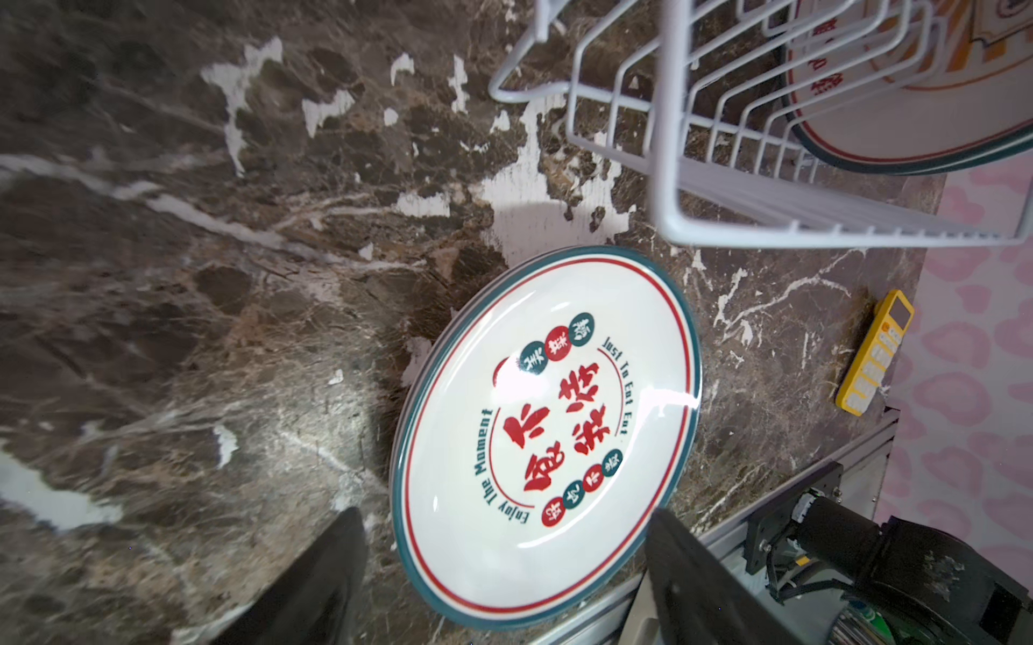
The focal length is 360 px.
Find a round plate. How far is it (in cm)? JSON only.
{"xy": [546, 426], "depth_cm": 20.4}
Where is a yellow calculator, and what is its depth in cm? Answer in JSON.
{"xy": [894, 314], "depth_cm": 42.5}
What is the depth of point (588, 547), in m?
0.23
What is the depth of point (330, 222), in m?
0.14
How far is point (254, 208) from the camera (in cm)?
13.1
